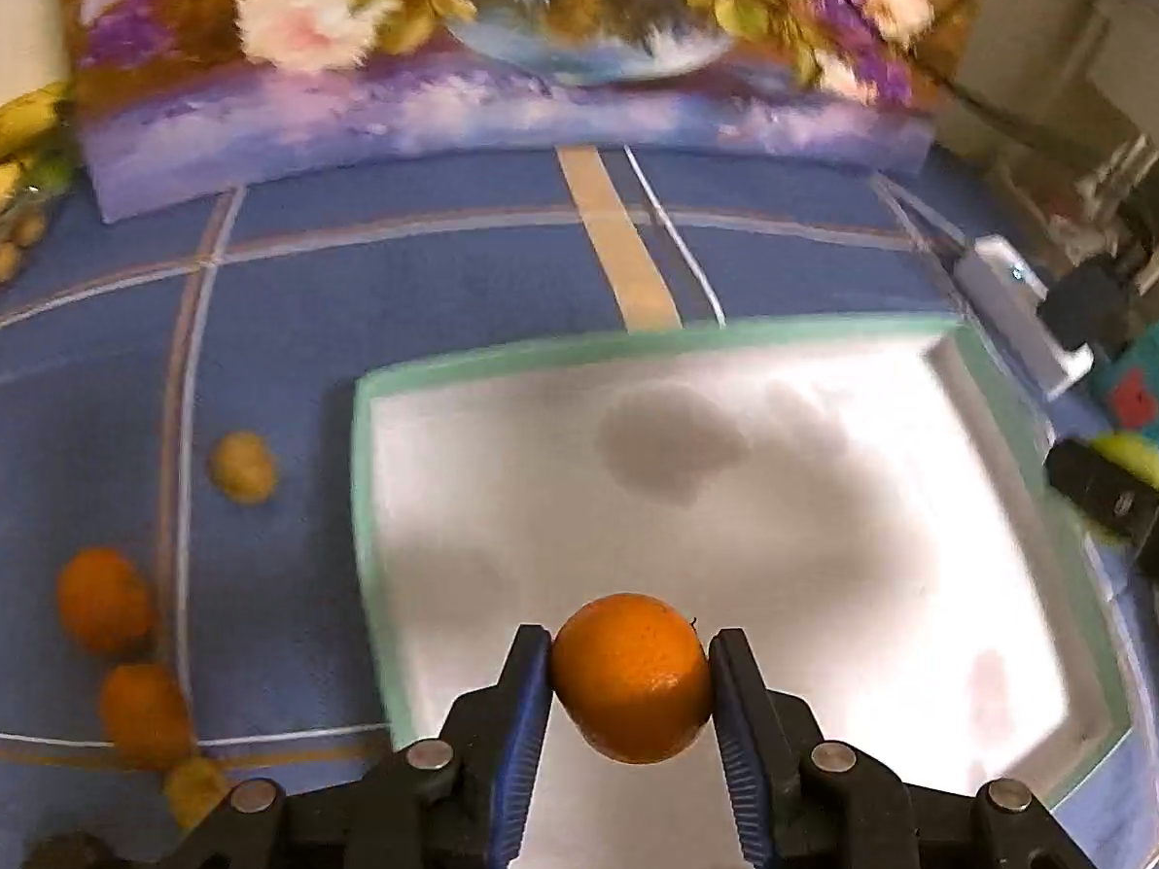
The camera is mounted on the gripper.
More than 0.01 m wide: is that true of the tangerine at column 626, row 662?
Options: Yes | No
Yes
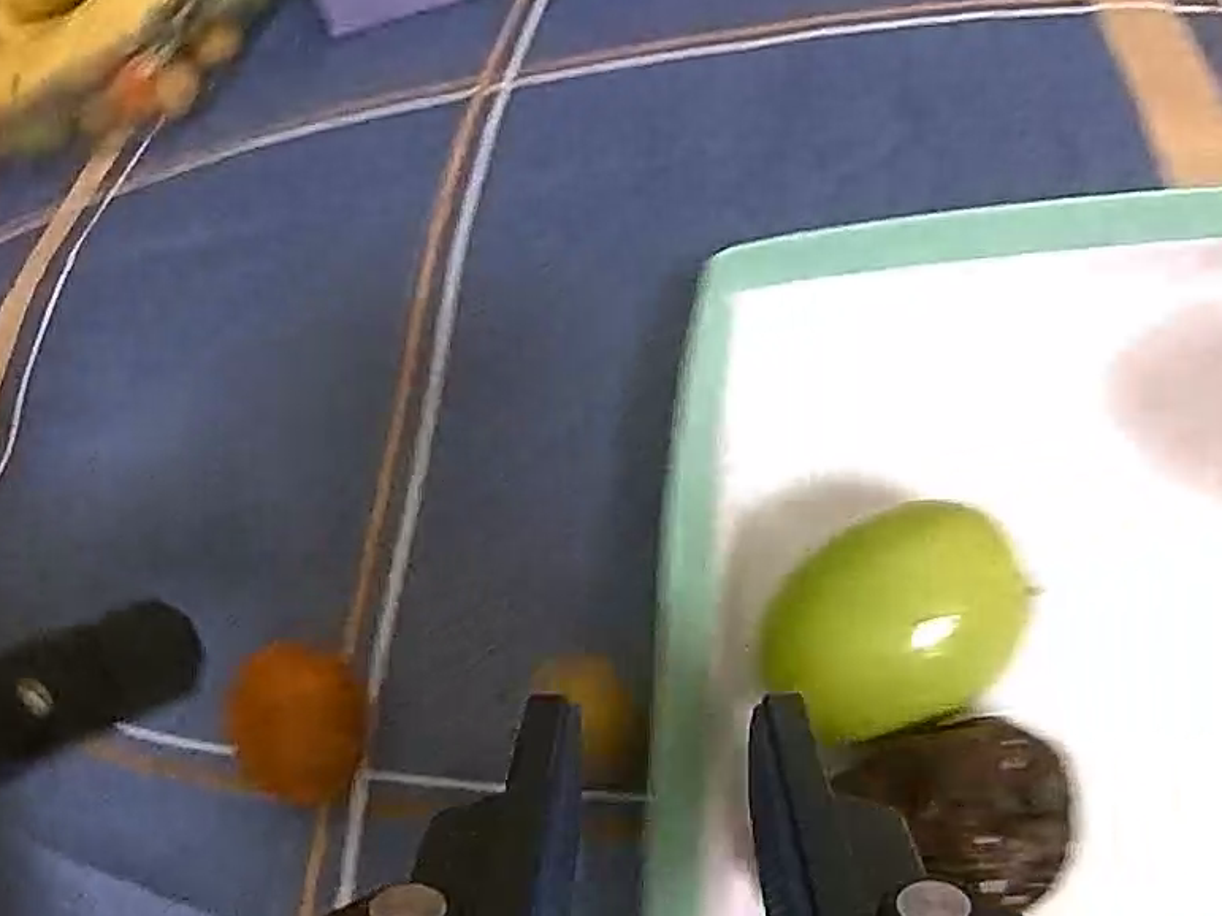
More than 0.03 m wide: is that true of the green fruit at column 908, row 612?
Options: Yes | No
Yes
